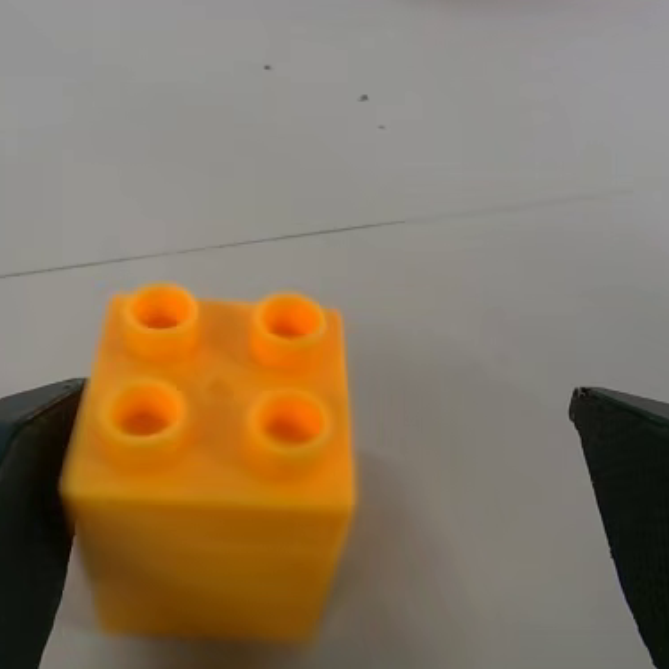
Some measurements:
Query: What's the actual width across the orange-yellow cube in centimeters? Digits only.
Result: 3.3
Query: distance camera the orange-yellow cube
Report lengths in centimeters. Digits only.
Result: 8.1
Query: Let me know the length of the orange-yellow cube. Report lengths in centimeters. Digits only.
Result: 4.8
